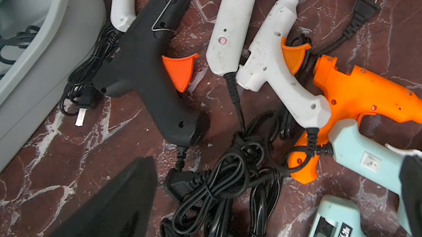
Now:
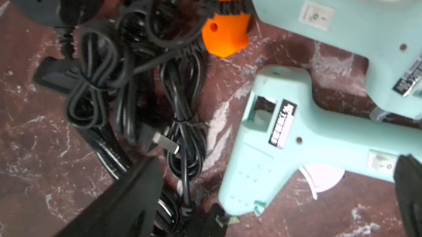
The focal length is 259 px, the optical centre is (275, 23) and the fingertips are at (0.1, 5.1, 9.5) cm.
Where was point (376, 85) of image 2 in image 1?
[407, 218]
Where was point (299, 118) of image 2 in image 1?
out of view
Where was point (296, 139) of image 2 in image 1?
out of view
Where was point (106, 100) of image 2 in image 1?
[210, 210]
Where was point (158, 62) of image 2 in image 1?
[259, 182]
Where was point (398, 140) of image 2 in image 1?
out of view
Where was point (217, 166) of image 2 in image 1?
out of view
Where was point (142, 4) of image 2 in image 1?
[256, 139]
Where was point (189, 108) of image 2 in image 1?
[265, 225]
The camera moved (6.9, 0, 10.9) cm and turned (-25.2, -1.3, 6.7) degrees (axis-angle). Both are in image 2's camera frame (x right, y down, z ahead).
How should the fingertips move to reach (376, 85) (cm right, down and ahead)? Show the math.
Same point in image 1: (407, 218)
Lens distortion: small
Corrected for the turn = (407, 218) rotated by (25.2, 1.3, -6.7) degrees = (403, 65)
Disparity in x = 403 − 376 = 27 px
Pixels from centre = 403 − 275 = 128 px
Depth = (focal length × move right − pixels from centre × move ahead) / disparity = (259 × 6.9 − 128 × 10.9) / 27 = (1787.1 − 1395.2) / 27 = 391.9 / 27 = 14.5 cm
Right of the camera = (x − centre x) × depth / focal length = (376 − 275) × 14.5 / 259 = 5.7 cm
Down from the camera = (y − centre y) × depth / focal length = (85 − 23) × 14.5 / 259 = 3.5 cm
Offset = (right, down, depth) − fingertips = (5.7, 3.5, 14.5) − (0.1, 5.1, 9.5) = (5.6, -1.6, 5.0) cm
Would closing now pinch that exact spot? no
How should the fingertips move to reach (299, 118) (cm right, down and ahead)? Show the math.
Same point in image 1: out of view, so can't triangulate
Estimated depth ≈ 15.1 cm
Right of the camera ≈ 1.4 cm
Down from the camera ≈ 5.2 cm
Offset = (right, down, depth) − fingertips = (1.4, 5.2, 15.1) − (0.1, 5.1, 9.5) = (1.3, 0.1, 5.6) cm
Would closing now pinch that exact spot? no
